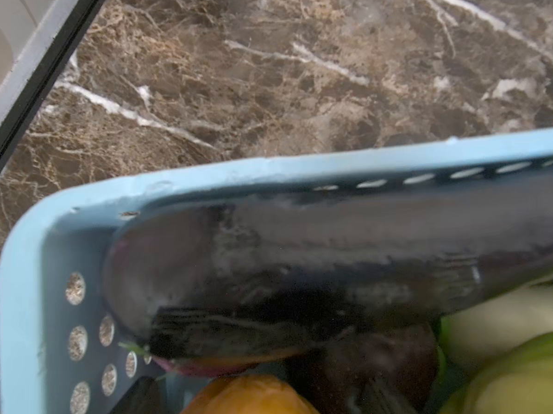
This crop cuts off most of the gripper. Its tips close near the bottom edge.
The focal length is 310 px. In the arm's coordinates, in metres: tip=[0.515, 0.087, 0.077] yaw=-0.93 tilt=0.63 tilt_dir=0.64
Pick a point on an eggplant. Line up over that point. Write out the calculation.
Eggplant: at (329, 373)
Spot straight below the gripper: (256, 399)
Error right in the image ≈ 0.024 m
Error up in the image ≈ 0.005 m
Image right, in the arm's axes = (cos(yaw), sin(yaw)) = (cos(-0.93), sin(-0.93)) = (0.598, -0.802)
Image up, in the arm's axes = (-sin(yaw), cos(yaw)) = (0.802, 0.598)
Move = error right × image right + error up × image up = 0.024 × (0.598, -0.802) + 0.005 × (0.802, 0.598) = (0.018, -0.016) m
Goal = tip + move = (0.515, 0.087) + (0.018, -0.016) = (0.533, 0.071) m
Length of the move = √(0.018² + (-0.016)²) = 0.024 m
Lined up already (within 0.02 m)? 0.024 ≥ 0.02, so no
